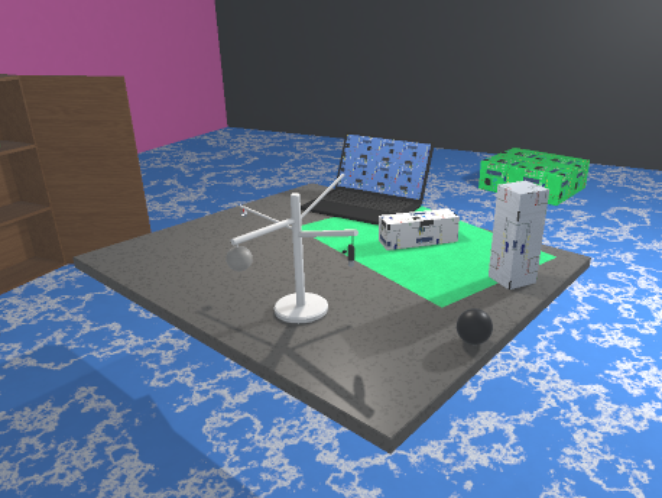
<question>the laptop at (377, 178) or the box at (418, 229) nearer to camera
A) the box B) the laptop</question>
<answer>A)</answer>
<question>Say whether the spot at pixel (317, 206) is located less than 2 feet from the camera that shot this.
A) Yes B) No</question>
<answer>B)</answer>
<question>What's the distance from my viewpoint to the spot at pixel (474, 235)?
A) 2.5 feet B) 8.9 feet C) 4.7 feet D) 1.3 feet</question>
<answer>C)</answer>
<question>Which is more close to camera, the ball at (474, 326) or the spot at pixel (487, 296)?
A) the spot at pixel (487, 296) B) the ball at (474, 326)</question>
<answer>B)</answer>
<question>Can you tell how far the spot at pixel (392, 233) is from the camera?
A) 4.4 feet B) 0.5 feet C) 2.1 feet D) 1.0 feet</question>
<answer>A)</answer>
